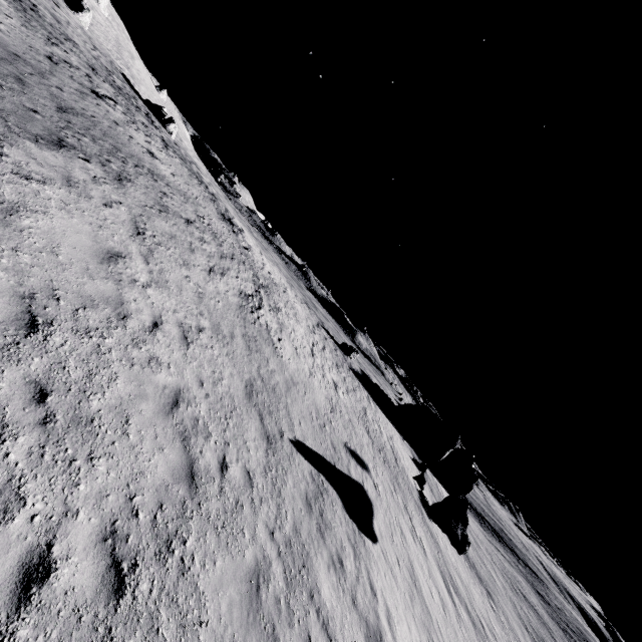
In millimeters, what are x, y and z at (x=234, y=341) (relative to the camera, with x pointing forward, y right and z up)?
(12445, -3364, -797)

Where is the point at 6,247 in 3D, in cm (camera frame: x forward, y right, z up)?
(583, -571, 134)

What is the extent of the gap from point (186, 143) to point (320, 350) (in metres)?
74.7

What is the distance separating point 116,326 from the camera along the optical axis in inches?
279

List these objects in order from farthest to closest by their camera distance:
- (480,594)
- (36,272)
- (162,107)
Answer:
(162,107), (480,594), (36,272)

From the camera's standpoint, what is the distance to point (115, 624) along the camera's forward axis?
4.04 m

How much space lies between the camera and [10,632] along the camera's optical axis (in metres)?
3.25

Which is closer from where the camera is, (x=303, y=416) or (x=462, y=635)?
(x=303, y=416)

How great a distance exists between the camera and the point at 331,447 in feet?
50.8

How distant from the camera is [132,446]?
5723mm

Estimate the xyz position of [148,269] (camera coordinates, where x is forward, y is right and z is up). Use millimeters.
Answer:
(9711, -5204, 1563)

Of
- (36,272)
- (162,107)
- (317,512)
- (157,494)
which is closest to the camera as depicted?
(157,494)

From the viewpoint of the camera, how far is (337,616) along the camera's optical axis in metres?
8.16

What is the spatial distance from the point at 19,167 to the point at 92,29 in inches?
2186

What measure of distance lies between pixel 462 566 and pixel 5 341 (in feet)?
127

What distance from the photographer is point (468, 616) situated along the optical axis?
2130 centimetres

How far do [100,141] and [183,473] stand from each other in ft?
40.4

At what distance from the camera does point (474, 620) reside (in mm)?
22188

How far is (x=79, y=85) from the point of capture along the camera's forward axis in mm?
13625

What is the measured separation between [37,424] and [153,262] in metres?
6.69

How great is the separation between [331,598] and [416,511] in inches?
762

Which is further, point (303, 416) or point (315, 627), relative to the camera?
point (303, 416)

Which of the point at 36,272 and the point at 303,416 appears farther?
the point at 303,416
